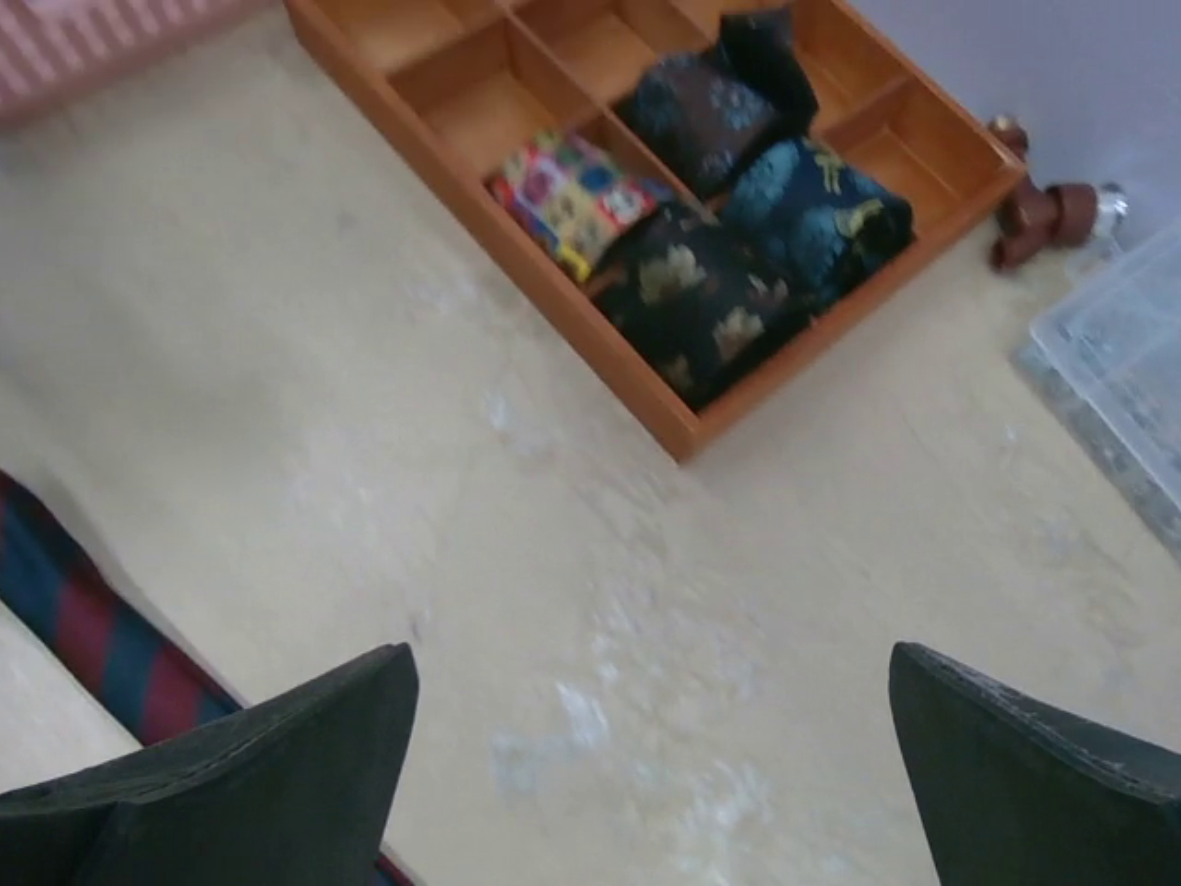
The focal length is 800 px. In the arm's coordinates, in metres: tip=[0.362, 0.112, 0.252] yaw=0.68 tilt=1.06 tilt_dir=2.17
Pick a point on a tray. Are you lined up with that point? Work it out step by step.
Tray: at (467, 72)
Going straight down, the gripper lands at: (581, 696)
Error right in the image ≈ -0.075 m
Error up in the image ≈ 0.348 m
Image right, in the arm's axes = (cos(yaw), sin(yaw)) = (cos(0.68), sin(0.68)) = (0.778, 0.629)
Image up, in the arm's axes = (-sin(yaw), cos(yaw)) = (-0.629, 0.778)
Move = error right × image right + error up × image up = -0.075 × (0.778, 0.629) + 0.348 × (-0.629, 0.778) = (-0.277, 0.224) m
Target = tip + move = (0.362, 0.112) + (-0.277, 0.224) = (0.085, 0.336) m
Distance to move = √((-0.277)² + 0.224²) = 0.356 m
Lined up (within 0.02 m)? 0.356 ≥ 0.02, so no
